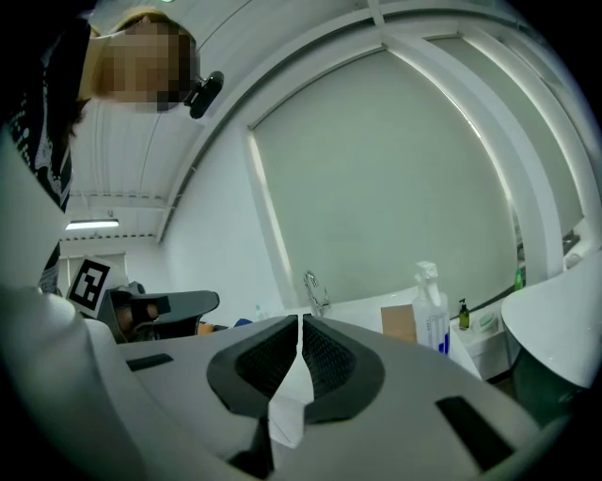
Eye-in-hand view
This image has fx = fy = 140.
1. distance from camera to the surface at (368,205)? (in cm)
Approx. 75 centimetres.
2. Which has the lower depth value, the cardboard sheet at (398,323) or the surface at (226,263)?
The cardboard sheet at (398,323).
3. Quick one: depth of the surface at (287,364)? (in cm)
Approx. 9 centimetres.
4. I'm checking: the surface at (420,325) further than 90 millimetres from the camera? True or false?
True.
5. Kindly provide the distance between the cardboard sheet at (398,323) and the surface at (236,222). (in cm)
Approx. 116 centimetres.
